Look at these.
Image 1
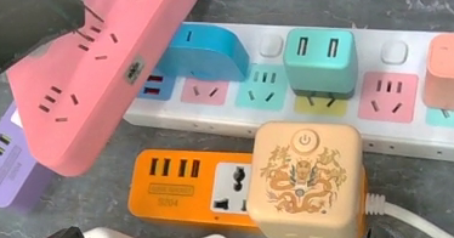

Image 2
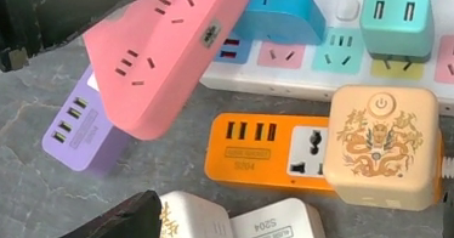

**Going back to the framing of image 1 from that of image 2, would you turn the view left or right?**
Right.

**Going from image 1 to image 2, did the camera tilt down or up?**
Down.

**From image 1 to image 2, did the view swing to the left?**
Yes.

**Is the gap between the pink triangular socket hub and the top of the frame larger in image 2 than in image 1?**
No.

